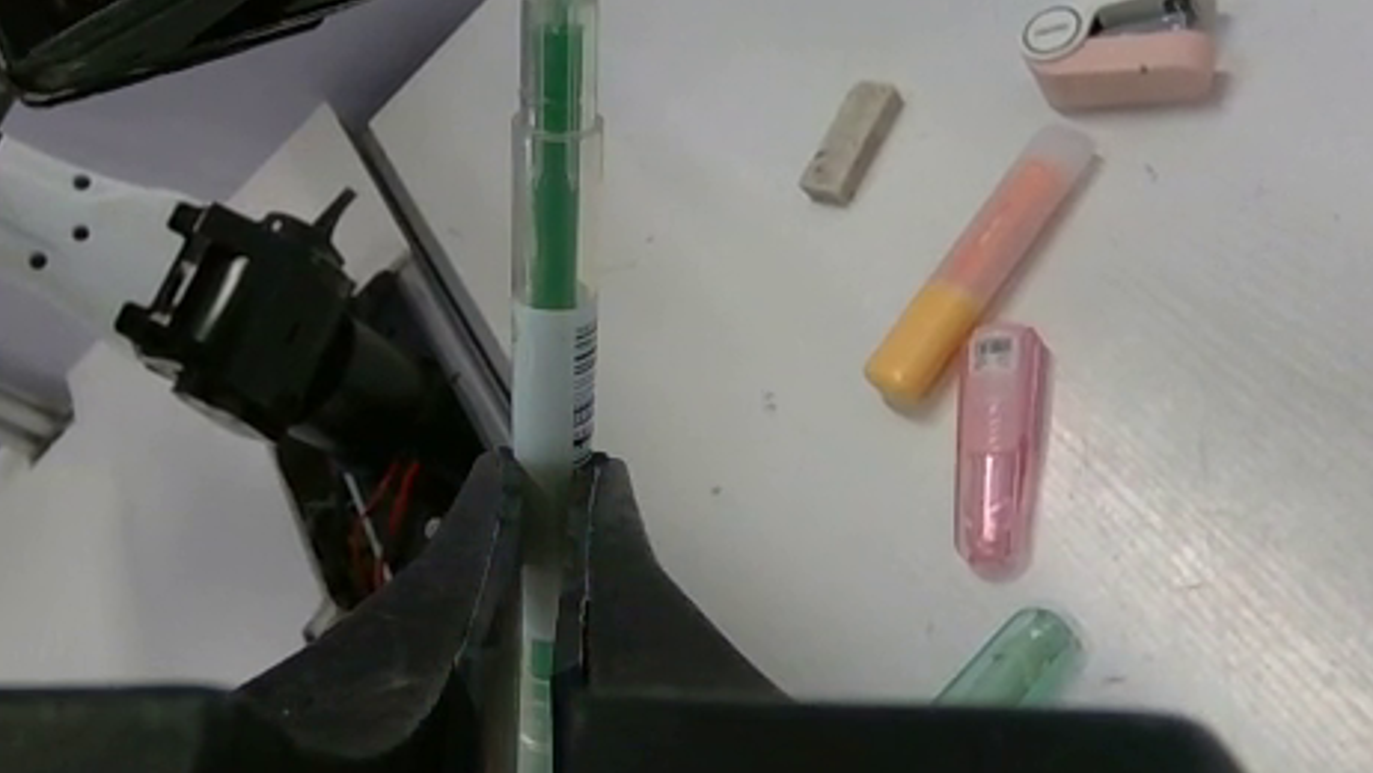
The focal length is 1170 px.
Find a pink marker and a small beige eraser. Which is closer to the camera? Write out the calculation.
Pink marker: at (1005, 367), depth ≈ 39.0 cm
Small beige eraser: at (875, 105), depth ≈ 48.5 cm
Compare the depths: 39.0 < 48.5
Closer to the camera: pink marker
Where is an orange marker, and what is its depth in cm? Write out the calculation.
Location: (940, 316)
Edge pixels: (885, 396), (1074, 129)
Apparent size = √((1074 - 885)² + (396 - 129)²) = 327 px
True size ≈ 12.0 cm
Depth = focal length × true size / apparent size = 1170 × 12.0 / 327 = 42.9 cm
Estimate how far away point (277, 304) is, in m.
0.47
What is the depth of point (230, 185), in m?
0.79
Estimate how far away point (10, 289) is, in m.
0.77
